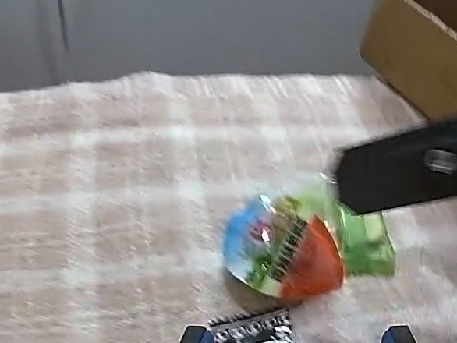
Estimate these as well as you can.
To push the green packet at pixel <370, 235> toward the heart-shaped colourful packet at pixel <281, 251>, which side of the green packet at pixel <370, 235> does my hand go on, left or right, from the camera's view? Right
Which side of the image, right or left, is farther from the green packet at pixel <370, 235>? Left
